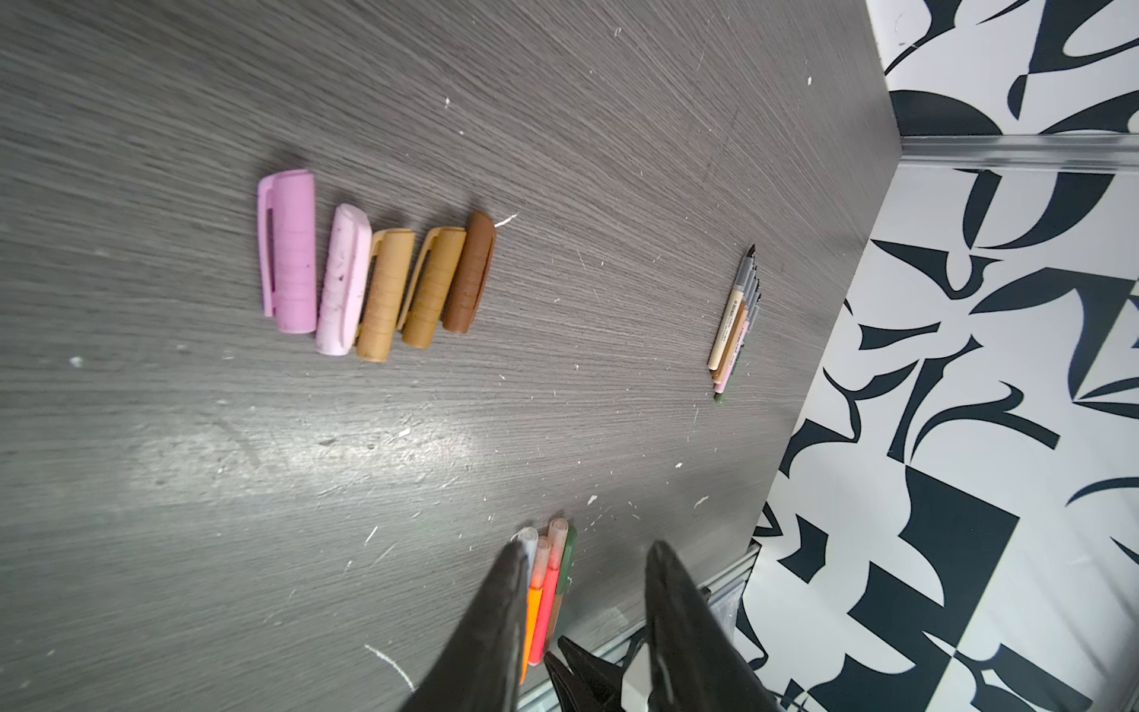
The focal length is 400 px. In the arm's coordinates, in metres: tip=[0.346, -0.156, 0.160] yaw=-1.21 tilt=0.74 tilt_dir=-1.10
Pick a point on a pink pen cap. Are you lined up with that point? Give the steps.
Pink pen cap: at (286, 191)
Going straight down, the gripper lands at: (379, 364)
Error right in the image ≈ -0.021 m
Error up in the image ≈ 0.076 m
Image right, in the arm's axes = (cos(yaw), sin(yaw)) = (cos(-1.21), sin(-1.21)) = (0.353, -0.936)
Image up, in the arm's axes = (-sin(yaw), cos(yaw)) = (0.936, 0.353)
Move = error right × image right + error up × image up = -0.021 × (0.353, -0.936) + 0.076 × (0.936, 0.353) = (0.064, 0.046) m
Target = tip + move = (0.346, -0.156) + (0.064, 0.046) = (0.410, -0.110) m
Distance to move = √(0.064² + 0.046²) = 0.079 m
Lined up (within 0.02 m)? 0.079 ≥ 0.02, so no
